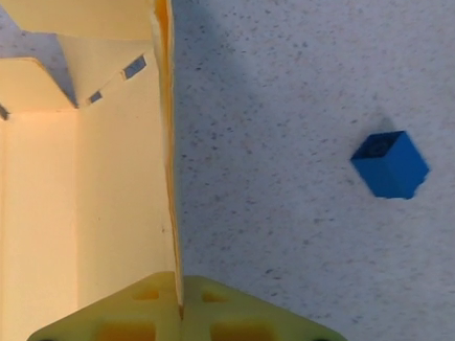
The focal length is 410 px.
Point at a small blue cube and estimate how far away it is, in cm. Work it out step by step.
Location: (388, 160)
Edges: (371, 135), (411, 197)
Span in pixels = sqrt((411 - 371)**2 + (197 - 135)**2) = 74 px
True span ~ 5.3 cm
Depth = focal length * true span / span in pixels = 410 * 5.3 / 74 = 29.4 cm
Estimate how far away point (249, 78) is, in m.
0.282
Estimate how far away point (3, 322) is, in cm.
19.8
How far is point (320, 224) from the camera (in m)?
0.296
